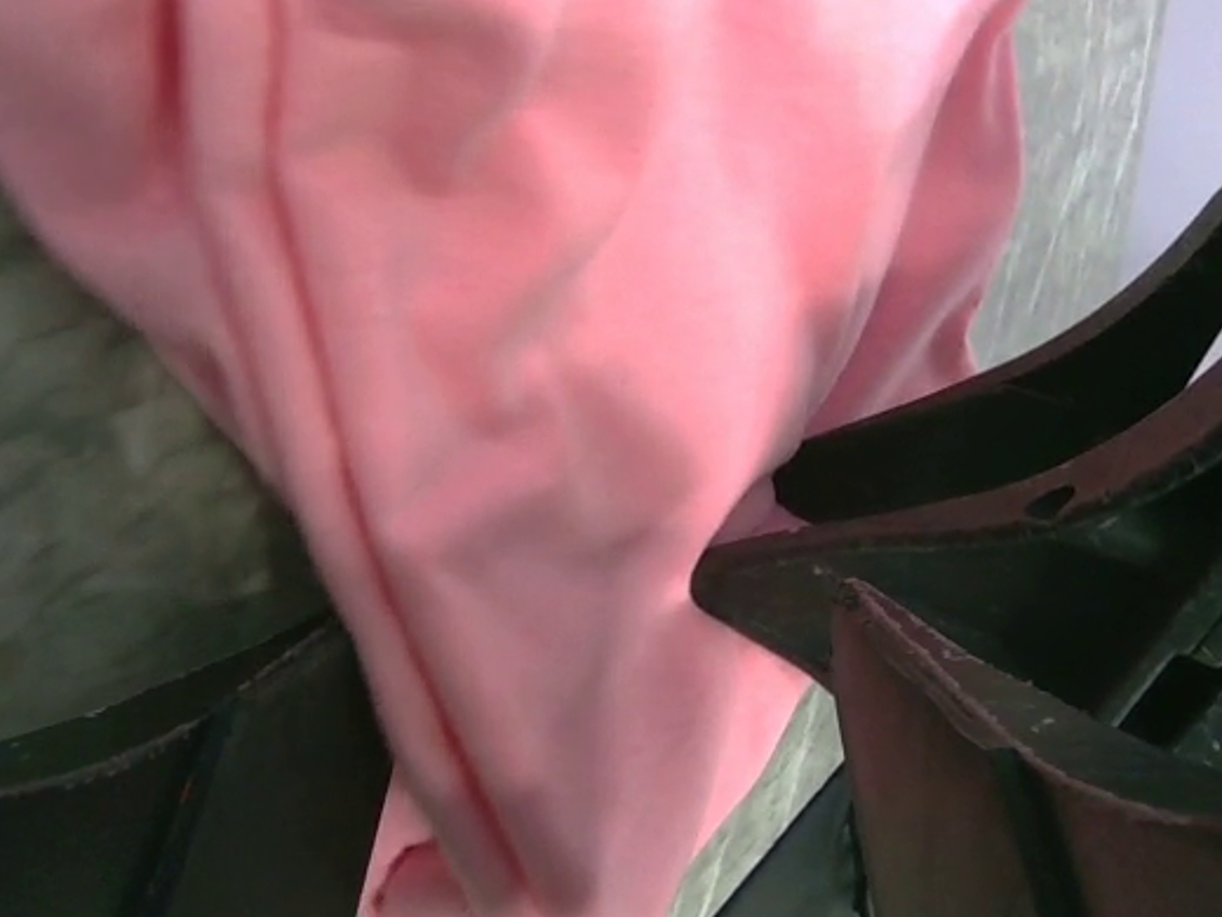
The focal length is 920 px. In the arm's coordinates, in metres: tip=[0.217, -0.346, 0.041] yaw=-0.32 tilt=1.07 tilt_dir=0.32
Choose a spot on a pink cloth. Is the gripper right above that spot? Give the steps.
Pink cloth: pixel (520, 222)
Spot straight below the gripper: (580, 582)
Gap right in the picture ≈ -0.017 m
Gap up in the picture ≈ 0.059 m
Picture right, in the arm's axes = (cos(yaw), sin(yaw)) = (cos(-0.32), sin(-0.32)) = (0.949, -0.315)
Picture up, in the arm's axes = (-sin(yaw), cos(yaw)) = (0.315, 0.949)
Move = gap right * picture right + gap up * picture up = -0.017 * (0.949, -0.315) + 0.059 * (0.315, 0.949) = (0.002, 0.061) m
Target = tip + move = (0.217, -0.346) + (0.002, 0.061) = (0.219, -0.285) m
Length of the move = sqrt(0.002^2 + 0.061^2) = 0.061 m
Lined up (within 0.02 m)? 0.061 >= 0.02, so no
